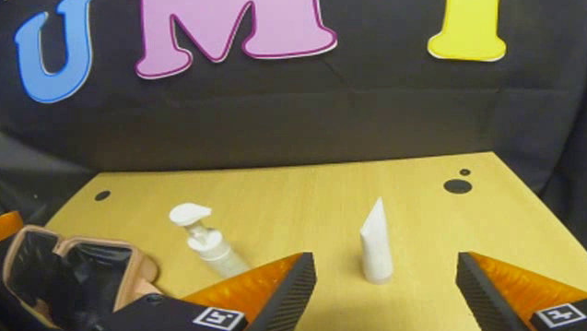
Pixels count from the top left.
Depth comparison between the point at (419, 50) and the point at (353, 316): which is farther?
The point at (419, 50).
Estimate depth: the point at (424, 71).
43.9 cm.
Find the distance between the point at (446, 140) and the camera.
53.7 cm.
From where the camera is, is the point at (333, 242) the more distant one compared to the point at (224, 174)? Return a boolean.
False
How far apart, point to point, are the point at (333, 242) and the point at (424, 71)?
37.2 cm.
